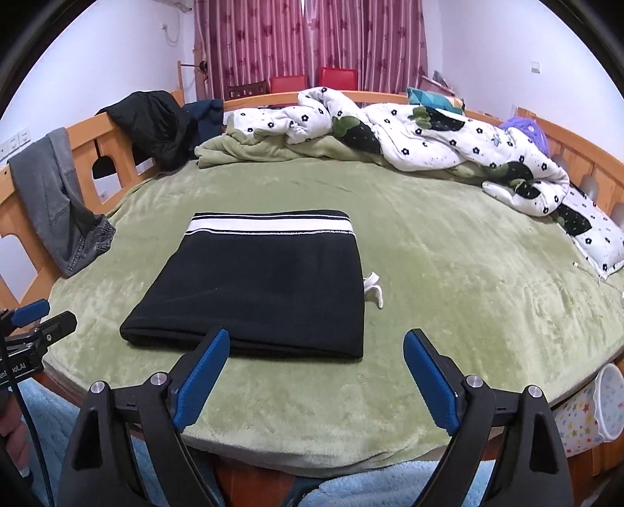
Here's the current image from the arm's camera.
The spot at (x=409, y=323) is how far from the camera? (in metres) 0.309 metres
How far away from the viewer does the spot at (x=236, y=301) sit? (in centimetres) 29.3 centimetres
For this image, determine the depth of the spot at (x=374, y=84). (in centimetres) 188.6 centimetres
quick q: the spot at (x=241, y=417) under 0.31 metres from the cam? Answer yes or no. yes
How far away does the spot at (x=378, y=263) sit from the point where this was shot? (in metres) 0.407 metres
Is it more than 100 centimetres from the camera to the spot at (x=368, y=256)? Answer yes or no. no
